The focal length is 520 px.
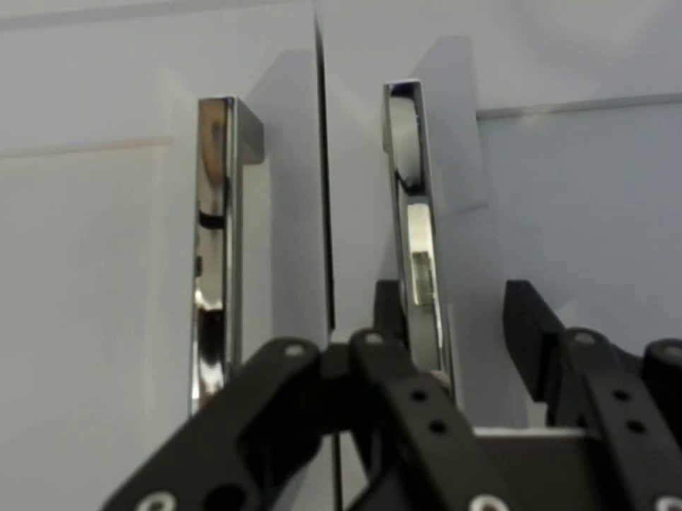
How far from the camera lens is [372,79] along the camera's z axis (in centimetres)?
20.3

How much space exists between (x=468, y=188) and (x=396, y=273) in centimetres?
4.1

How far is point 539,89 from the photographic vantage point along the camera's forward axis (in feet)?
0.640

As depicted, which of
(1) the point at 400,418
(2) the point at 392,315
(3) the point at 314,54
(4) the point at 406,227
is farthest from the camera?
(3) the point at 314,54

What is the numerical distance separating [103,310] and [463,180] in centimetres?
13.8

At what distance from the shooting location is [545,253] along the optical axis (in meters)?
0.179

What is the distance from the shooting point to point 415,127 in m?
0.172

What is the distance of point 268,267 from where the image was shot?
18.6 cm

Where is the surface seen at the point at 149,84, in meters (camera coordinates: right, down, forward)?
(-0.077, -0.069, 0.212)

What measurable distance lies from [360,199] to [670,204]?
108mm

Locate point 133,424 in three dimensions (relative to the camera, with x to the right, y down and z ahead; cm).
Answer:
(-7.0, 5.7, 17.8)

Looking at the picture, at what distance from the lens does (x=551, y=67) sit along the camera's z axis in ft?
0.647

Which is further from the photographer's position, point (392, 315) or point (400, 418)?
point (392, 315)

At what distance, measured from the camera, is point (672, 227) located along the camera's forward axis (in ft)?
0.581

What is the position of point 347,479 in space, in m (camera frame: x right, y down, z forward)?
(0.002, 0.072, 0.168)

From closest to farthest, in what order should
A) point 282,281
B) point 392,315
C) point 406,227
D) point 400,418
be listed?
point 400,418
point 392,315
point 406,227
point 282,281

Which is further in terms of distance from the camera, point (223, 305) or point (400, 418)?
point (223, 305)

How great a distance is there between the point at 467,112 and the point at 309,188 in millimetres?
66

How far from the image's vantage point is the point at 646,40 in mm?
197

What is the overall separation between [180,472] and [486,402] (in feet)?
0.356

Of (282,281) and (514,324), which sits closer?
(514,324)

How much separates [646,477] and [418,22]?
0.185m

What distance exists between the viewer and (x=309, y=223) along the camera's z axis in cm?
18.8
